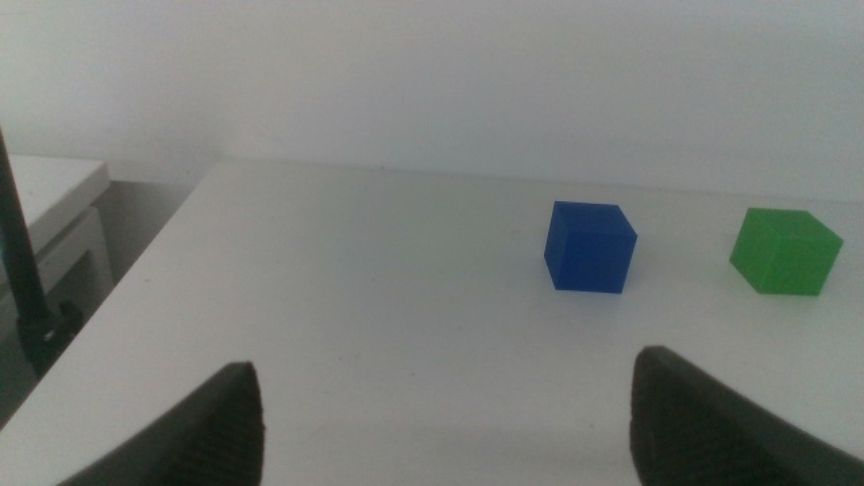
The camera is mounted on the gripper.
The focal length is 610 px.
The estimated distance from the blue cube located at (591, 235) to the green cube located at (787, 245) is 15 centimeters.
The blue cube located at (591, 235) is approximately 6 centimeters in width.
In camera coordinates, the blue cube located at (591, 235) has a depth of 44 centimeters.
